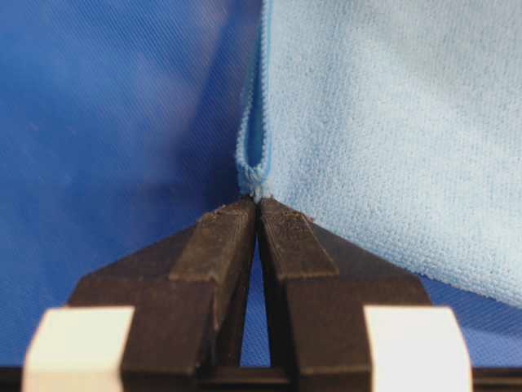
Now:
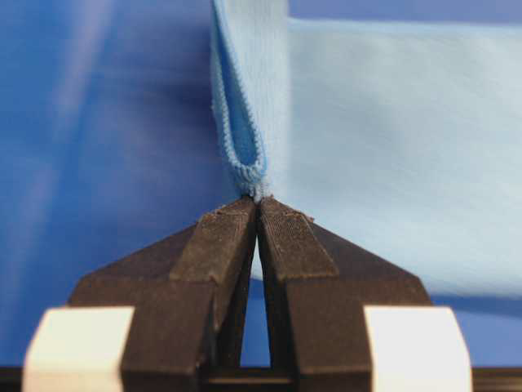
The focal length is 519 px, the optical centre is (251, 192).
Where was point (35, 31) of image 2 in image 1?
out of view
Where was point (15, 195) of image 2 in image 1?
[149, 123]
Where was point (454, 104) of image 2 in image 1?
out of view
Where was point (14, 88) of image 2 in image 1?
out of view
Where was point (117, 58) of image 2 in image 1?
out of view
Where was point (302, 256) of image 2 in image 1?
on the gripper
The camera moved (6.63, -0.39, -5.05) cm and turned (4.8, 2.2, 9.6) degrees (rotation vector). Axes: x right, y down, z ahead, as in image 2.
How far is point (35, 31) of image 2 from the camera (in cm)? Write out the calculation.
Same point in image 1: out of view, so can't triangulate
Estimated depth ≈ 30.0 cm
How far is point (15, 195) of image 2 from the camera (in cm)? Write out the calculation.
Same point in image 1: (149, 123)
Lens distortion: small
With the camera's turn undone = (149, 123) rotated by (-4.8, -2.2, -9.6) degrees = (122, 186)
Parallax in x = 122 - 15 = 107 px
Pixels from centre = 122 - 251 = -129 px
Depth = (focal length · move right - pixels from centre · move ahead) / parallax = (519 · 6.63 - (-129) · (-5.05)) / 107 = (3440.97 - 651.45) / 107 = 2789.52 / 107 = 26.1 cm
